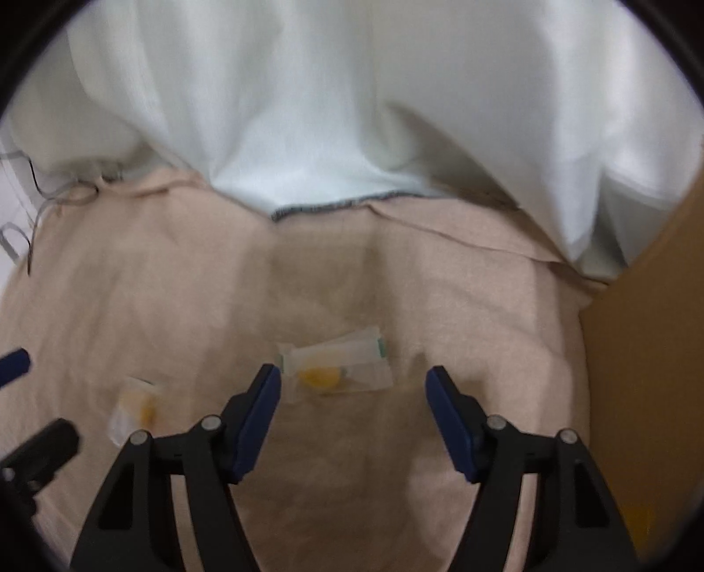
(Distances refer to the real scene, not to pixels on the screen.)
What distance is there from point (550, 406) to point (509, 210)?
0.512 feet

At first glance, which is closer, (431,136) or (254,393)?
(254,393)

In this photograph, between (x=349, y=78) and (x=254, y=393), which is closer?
(x=254, y=393)

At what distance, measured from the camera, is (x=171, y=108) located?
0.150 metres

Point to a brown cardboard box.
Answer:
(647,330)

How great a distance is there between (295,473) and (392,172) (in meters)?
0.236

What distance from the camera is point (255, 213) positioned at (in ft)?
0.656

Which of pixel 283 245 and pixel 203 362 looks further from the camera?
pixel 283 245

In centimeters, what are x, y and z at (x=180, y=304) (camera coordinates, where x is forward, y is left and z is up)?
(15.6, 11.7, -0.4)

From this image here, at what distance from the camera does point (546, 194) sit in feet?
0.400

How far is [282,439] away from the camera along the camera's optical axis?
0.384ft

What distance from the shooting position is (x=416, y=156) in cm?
19.5

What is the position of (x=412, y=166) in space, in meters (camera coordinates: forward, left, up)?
(0.209, -0.051, 0.114)

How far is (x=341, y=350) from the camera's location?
5.49 inches

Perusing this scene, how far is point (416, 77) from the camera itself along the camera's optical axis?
0.366 ft

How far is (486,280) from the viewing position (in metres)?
0.167

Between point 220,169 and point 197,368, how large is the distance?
0.182m

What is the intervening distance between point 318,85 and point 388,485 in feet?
0.880
